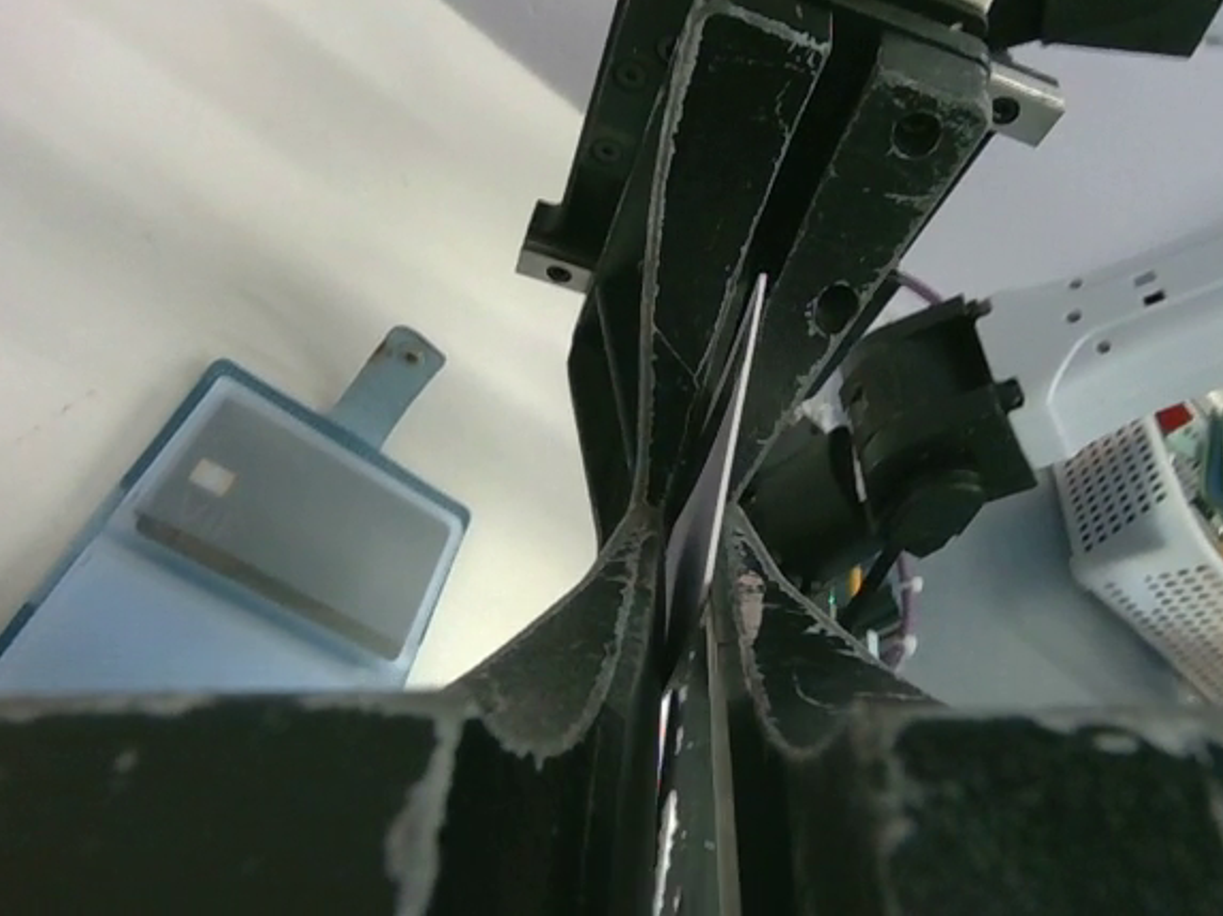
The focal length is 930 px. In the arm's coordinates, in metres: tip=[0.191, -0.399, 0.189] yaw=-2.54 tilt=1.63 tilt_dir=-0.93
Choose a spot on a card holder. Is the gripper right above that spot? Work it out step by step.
Card holder: at (99, 628)
Spot straight below the gripper: (270, 828)
Offset right in the image ≈ -0.061 m
Offset up in the image ≈ 0.033 m
Image right, in the arm's axes = (cos(yaw), sin(yaw)) = (cos(-2.54), sin(-2.54)) = (-0.824, -0.566)
Image up, in the arm's axes = (-sin(yaw), cos(yaw)) = (0.566, -0.824)
Move = offset right × image right + offset up × image up = -0.061 × (-0.824, -0.566) + 0.033 × (0.566, -0.824) = (0.069, 0.007) m
Target = tip + move = (0.191, -0.399) + (0.069, 0.007) = (0.260, -0.392) m
Distance to move = √(0.069² + 0.007²) = 0.069 m
Lined up (within 0.02 m)? 0.069 ≥ 0.02, so no
